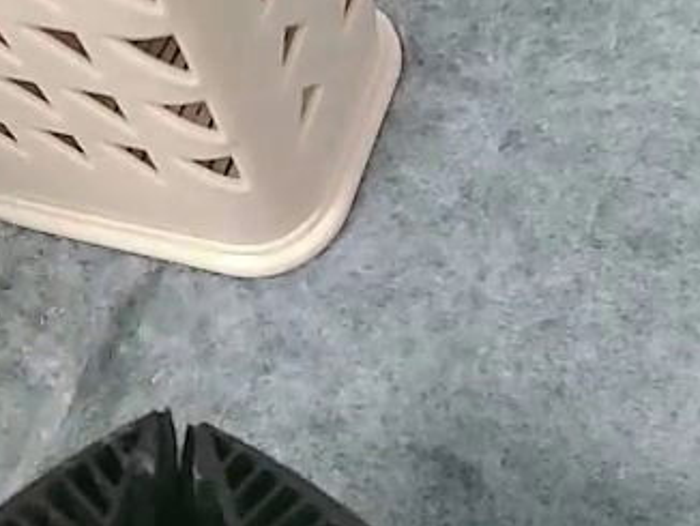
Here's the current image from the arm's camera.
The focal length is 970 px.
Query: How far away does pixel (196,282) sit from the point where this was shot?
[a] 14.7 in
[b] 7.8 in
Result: b
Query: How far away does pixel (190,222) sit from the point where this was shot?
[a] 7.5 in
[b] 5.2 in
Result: a
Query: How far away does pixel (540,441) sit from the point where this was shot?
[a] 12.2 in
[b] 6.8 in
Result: b
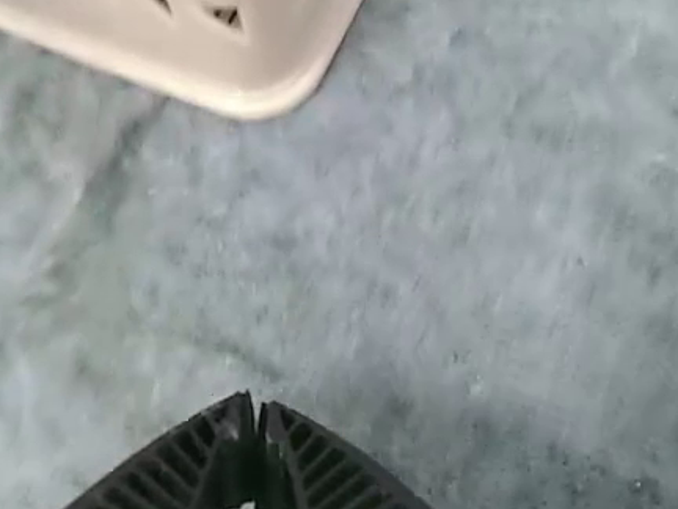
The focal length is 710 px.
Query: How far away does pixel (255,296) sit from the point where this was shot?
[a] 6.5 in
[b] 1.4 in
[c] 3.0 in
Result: a
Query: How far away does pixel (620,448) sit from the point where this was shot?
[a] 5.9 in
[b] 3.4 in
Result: a
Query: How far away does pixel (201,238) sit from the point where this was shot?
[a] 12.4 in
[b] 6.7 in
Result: b
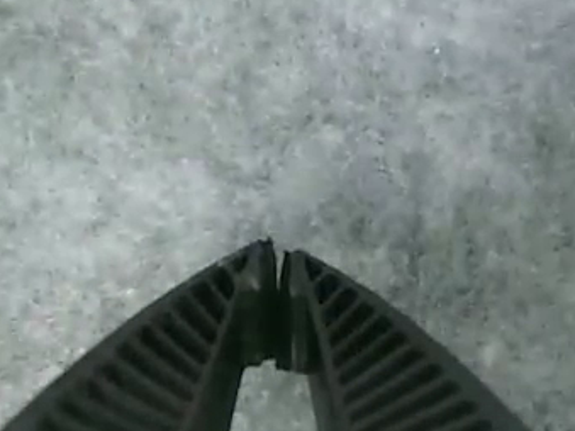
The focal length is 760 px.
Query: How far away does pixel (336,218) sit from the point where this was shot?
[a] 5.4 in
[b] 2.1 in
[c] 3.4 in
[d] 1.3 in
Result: a
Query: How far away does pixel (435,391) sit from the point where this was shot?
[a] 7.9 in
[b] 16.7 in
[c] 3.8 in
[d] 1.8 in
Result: c
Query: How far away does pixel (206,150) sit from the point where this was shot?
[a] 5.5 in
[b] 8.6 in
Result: a
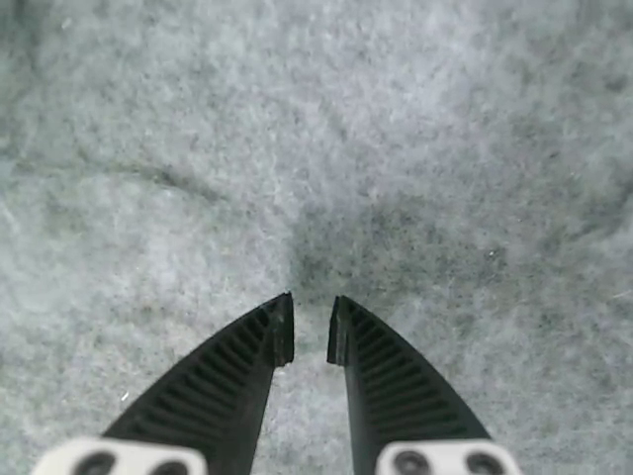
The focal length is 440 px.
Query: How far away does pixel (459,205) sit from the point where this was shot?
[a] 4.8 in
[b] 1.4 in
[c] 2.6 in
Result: a
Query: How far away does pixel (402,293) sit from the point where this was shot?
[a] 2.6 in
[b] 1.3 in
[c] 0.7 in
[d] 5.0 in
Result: d
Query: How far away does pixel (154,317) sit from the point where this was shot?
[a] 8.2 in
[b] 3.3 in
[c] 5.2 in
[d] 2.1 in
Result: c
